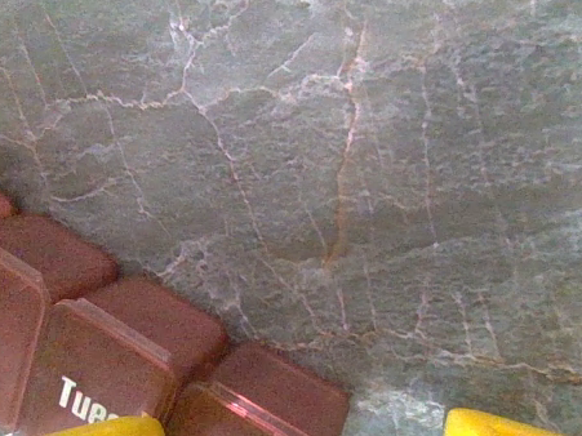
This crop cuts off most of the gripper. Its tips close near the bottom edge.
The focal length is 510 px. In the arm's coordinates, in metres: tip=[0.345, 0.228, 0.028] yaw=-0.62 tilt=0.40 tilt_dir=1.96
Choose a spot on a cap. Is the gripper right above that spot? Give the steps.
Cap: pixel (119, 350)
Going straight down, the gripper lands at: (300, 433)
Gap right in the picture ≈ -0.029 m
Gap up in the picture ≈ 0.018 m
Picture right, in the arm's axes = (cos(yaw), sin(yaw)) = (cos(-0.62), sin(-0.62)) = (0.814, -0.581)
Picture up, in the arm's axes = (-sin(yaw), cos(yaw)) = (0.581, 0.814)
Move = gap right * picture right + gap up * picture up = -0.029 * (0.814, -0.581) + 0.018 * (0.581, 0.814) = (-0.013, 0.032) m
Goal = tip + move = (0.345, 0.228) + (-0.013, 0.032) = (0.332, 0.260) m
Distance to move = sqrt((-0.013)^2 + 0.032^2) = 0.035 m
Lined up (within 0.02 m)? 0.035 >= 0.02, so no
